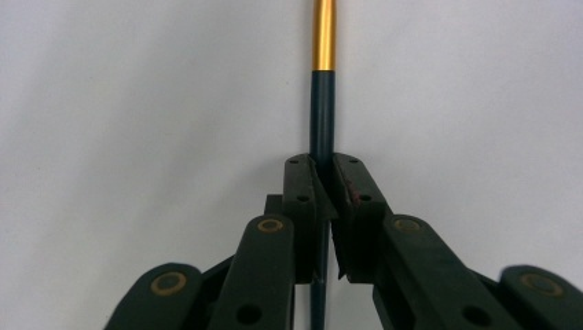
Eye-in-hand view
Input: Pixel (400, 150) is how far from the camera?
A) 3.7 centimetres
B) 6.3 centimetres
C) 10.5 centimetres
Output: C) 10.5 centimetres
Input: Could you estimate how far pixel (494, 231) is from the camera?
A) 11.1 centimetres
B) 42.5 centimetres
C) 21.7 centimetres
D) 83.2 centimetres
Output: A) 11.1 centimetres
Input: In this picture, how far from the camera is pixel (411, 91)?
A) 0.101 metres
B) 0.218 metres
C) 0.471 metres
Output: A) 0.101 metres
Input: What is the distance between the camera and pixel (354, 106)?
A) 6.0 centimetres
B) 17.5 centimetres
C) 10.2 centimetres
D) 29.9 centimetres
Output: C) 10.2 centimetres
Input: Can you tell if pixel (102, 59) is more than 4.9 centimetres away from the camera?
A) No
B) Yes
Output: B) Yes
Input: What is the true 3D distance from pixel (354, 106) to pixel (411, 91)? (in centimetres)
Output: 2.0 centimetres
